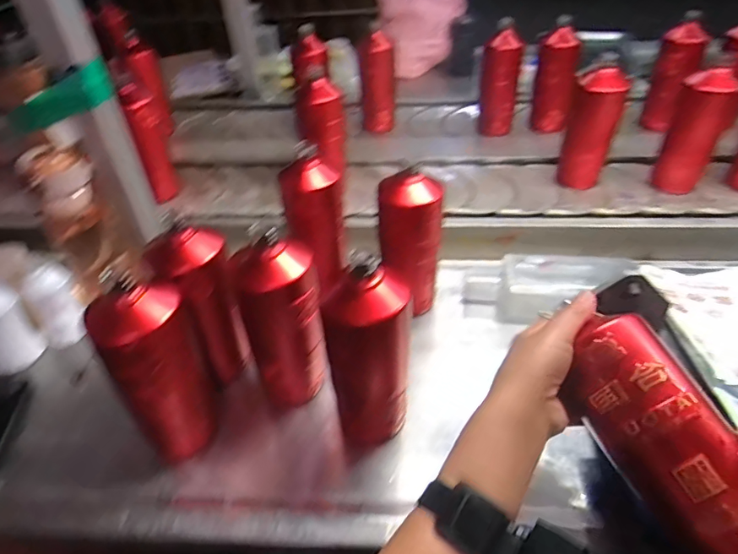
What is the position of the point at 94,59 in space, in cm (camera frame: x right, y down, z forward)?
(-31.4, -24.9, 56.4)

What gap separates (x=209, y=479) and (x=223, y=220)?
44.8 centimetres

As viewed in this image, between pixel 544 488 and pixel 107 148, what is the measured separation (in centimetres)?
63.8

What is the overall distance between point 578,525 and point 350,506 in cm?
20.7

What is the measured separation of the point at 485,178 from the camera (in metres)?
0.93

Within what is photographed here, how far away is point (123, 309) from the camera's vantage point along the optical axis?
421mm

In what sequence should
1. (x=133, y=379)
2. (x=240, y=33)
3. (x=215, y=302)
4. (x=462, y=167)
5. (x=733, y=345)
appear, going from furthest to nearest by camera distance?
(x=240, y=33)
(x=462, y=167)
(x=733, y=345)
(x=215, y=302)
(x=133, y=379)

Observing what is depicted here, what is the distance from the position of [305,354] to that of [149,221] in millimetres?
343

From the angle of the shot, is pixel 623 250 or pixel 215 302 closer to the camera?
pixel 215 302

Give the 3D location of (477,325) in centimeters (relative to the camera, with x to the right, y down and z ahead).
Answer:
(14.4, 6.4, 65.3)

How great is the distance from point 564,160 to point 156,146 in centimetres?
75.5

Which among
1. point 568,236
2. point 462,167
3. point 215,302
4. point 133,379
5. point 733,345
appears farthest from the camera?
point 462,167

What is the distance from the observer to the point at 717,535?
31.8 centimetres

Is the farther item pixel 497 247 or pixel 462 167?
pixel 462 167

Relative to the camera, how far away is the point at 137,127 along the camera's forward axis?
0.79 metres

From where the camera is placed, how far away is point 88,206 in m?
0.63

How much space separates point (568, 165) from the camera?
982mm

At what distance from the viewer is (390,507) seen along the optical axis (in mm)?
466

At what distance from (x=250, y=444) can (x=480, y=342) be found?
0.31 meters

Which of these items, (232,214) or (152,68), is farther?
(152,68)

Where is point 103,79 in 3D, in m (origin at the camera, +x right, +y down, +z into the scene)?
(-0.310, -0.230, 0.575)

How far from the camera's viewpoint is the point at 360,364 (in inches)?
18.28

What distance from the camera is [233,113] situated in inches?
45.15
